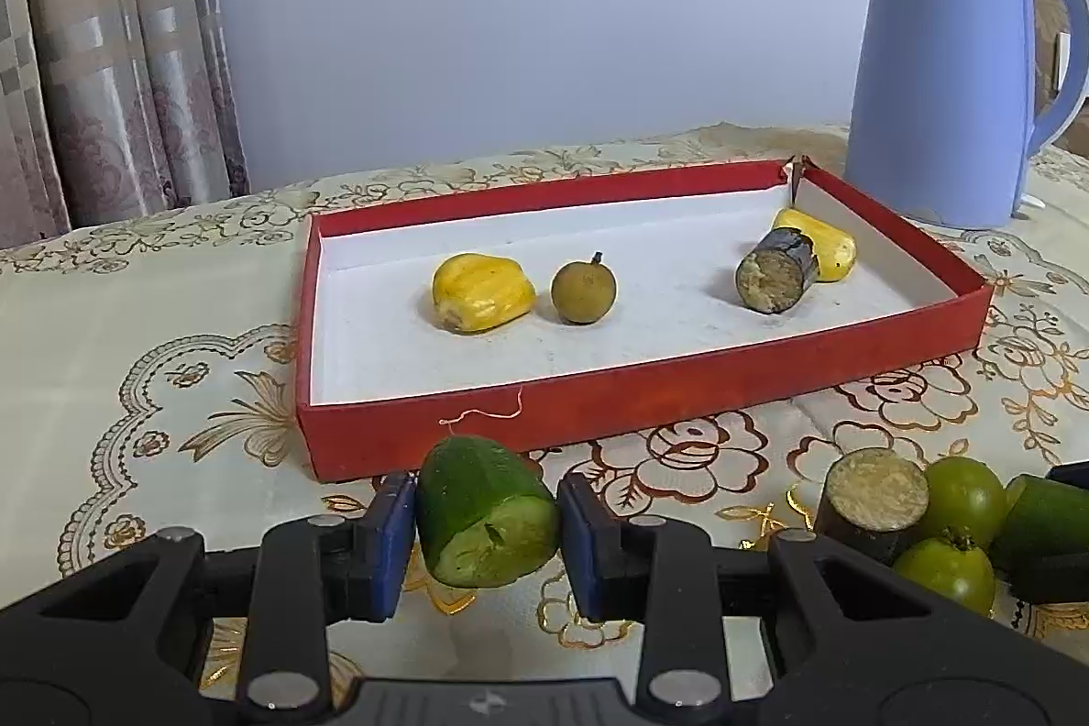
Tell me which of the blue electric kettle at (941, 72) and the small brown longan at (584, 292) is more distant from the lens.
blue electric kettle
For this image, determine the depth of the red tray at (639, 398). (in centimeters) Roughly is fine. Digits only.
24
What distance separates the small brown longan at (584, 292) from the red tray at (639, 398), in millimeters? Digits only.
78
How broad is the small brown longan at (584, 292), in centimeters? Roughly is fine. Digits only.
3
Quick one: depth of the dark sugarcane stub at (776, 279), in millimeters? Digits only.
308
